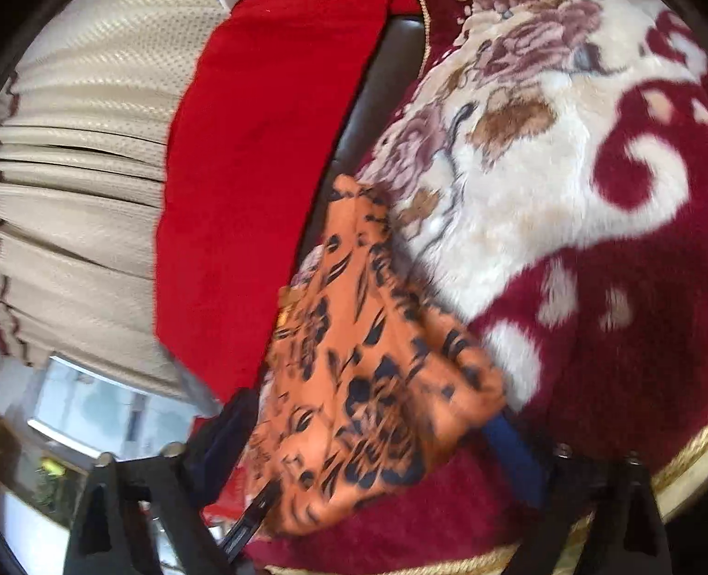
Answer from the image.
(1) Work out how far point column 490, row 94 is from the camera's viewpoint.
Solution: Roughly 15.2 centimeters.
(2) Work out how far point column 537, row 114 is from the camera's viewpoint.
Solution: Roughly 11.1 centimeters.
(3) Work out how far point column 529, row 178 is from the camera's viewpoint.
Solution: Roughly 11.4 centimeters.
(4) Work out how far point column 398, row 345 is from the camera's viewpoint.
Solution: Roughly 13.4 centimeters.
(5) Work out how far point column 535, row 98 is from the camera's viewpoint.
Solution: Roughly 11.2 centimeters.
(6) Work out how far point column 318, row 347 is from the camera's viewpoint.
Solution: Roughly 21.0 centimeters.
